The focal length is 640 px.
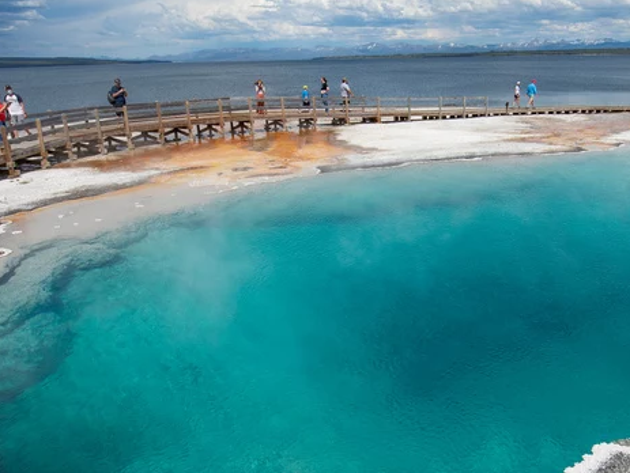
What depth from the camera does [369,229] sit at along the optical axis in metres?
21.6

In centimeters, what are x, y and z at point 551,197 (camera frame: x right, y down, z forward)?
(924, -148, 2502)

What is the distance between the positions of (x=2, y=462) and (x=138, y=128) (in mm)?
26023

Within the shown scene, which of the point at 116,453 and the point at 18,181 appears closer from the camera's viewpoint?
the point at 116,453

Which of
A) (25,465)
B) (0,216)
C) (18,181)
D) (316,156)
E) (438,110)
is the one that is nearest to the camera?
(25,465)

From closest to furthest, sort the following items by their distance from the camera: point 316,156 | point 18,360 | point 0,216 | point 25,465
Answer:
point 25,465 → point 18,360 → point 0,216 → point 316,156

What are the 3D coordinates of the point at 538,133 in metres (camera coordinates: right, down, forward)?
(12.89, -5.87, 37.26)

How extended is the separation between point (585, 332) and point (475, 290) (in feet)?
10.7

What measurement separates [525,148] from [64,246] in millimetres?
23479

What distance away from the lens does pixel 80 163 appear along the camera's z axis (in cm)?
2974

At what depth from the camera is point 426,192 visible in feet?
84.7

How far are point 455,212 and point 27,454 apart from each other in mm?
16738

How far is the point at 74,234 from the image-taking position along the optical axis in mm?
19929

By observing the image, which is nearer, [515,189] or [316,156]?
[515,189]

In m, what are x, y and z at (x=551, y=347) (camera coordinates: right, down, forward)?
(4.97, 2.34, 13.26)

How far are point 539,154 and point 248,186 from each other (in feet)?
50.0

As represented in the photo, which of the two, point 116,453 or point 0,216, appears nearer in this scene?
point 116,453

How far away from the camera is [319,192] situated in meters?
25.7

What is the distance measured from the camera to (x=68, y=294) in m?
16.1

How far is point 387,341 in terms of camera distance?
13.9 metres

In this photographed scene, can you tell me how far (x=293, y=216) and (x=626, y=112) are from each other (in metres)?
33.6

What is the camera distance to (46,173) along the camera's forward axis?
90.1 ft

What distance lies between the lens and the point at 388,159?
30413mm
